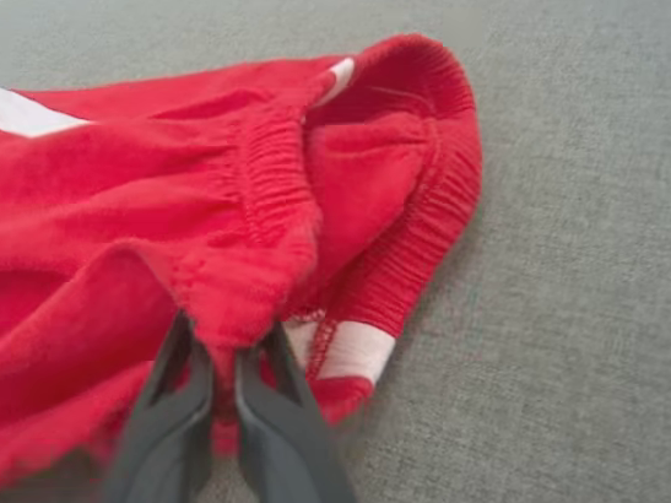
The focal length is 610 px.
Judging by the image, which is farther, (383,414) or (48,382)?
(383,414)

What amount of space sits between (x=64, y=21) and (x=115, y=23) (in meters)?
0.058

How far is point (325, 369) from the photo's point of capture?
15.1 cm

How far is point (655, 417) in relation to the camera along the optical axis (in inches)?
5.59

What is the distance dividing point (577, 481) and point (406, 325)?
57 mm

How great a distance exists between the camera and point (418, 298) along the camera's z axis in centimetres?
17.6

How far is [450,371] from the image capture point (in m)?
0.158

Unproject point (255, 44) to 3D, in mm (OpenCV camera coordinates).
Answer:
(-41, -104, 308)

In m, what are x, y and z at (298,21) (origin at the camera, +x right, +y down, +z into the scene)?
(-0.020, -0.119, 0.323)

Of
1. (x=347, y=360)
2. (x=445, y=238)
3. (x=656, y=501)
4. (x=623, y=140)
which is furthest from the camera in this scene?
(x=623, y=140)

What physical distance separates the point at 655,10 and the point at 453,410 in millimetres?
209

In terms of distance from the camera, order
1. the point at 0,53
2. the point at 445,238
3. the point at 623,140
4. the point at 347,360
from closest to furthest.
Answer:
the point at 347,360 → the point at 445,238 → the point at 623,140 → the point at 0,53

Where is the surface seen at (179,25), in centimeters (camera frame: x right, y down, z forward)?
(-9.0, -13.1, 34.9)

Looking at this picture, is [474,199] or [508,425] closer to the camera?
[508,425]

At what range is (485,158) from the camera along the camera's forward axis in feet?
0.696

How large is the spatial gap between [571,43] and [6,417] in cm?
24.4

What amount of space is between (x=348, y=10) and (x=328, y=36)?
0.032m

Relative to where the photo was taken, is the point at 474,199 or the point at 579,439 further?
the point at 474,199

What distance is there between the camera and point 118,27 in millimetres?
371

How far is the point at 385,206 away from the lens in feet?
0.551

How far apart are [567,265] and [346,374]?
0.070 m

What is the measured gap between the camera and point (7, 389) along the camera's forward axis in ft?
0.425

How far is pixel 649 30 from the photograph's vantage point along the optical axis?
10.18 inches
